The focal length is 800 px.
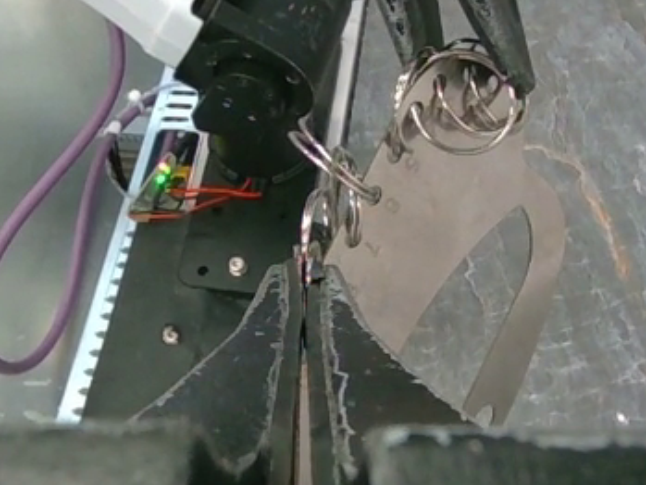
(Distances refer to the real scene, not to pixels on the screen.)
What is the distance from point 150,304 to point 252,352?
36.5cm

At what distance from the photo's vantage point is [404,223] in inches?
7.00

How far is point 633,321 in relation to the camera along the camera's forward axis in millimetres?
435

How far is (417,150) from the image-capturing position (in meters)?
0.172

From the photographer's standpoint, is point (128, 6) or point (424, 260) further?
point (128, 6)

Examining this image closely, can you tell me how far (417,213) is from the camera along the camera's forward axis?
17.8 centimetres

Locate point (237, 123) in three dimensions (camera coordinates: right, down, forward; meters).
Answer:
(-0.043, -0.061, 0.404)

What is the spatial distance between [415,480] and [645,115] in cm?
51.0

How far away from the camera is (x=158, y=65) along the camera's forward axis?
0.545 m

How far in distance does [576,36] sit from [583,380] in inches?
9.37

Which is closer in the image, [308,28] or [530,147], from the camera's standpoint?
[308,28]

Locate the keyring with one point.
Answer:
[421,223]

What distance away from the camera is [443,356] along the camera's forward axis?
434 mm

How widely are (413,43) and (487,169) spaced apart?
35mm

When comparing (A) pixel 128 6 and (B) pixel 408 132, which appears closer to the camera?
(B) pixel 408 132

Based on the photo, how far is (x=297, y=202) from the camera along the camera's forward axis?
472mm

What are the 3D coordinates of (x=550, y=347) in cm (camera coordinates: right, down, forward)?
(12.1, 5.5, 43.2)

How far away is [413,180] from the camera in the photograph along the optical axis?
0.573ft
